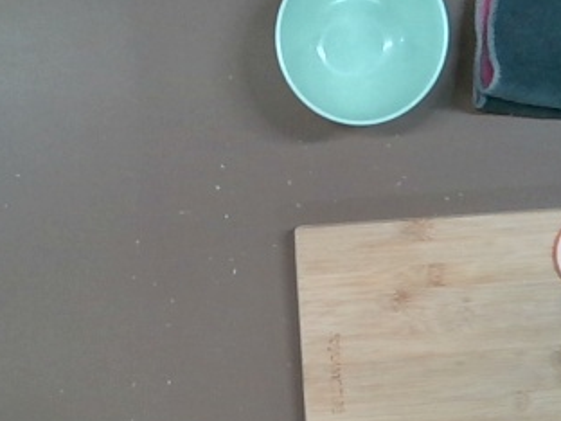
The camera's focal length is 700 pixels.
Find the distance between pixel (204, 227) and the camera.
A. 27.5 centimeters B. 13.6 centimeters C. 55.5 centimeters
C
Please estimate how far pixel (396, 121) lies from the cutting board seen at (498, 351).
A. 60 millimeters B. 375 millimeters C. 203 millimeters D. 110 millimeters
C
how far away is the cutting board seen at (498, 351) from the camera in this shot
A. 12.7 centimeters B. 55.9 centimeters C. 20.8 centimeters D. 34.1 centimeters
B
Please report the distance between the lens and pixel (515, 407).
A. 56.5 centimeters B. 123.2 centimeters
A
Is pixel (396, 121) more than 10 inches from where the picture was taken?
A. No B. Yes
B
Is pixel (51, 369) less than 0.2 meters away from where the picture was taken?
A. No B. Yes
A
